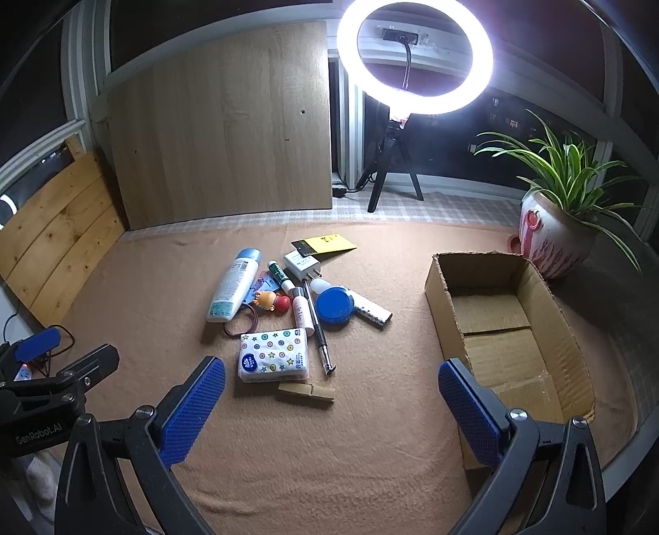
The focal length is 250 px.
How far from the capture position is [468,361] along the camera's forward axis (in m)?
0.205

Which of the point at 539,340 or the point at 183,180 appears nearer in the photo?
the point at 539,340

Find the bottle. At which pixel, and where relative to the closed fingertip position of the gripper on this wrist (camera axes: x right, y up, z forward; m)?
(233, 284), offset (-0.132, 0.038, 0.198)

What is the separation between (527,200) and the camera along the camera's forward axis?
1.056 ft

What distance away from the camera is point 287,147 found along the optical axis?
1.459 feet

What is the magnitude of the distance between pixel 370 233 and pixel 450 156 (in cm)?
36.9

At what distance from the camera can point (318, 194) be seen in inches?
19.79

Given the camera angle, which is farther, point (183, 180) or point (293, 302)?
point (183, 180)

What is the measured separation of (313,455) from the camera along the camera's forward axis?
21.0 cm

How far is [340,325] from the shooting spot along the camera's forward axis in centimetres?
31.8

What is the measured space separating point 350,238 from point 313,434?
1.057 feet

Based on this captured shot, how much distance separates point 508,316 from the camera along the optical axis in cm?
30.2

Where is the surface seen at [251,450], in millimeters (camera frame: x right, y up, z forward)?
(-80, -168, 212)

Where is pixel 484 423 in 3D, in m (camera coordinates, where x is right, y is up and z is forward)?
(0.050, -0.044, 0.062)

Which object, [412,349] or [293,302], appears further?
[293,302]

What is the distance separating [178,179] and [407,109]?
1.659ft

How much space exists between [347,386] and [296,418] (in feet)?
0.215

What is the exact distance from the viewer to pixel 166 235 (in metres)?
0.492
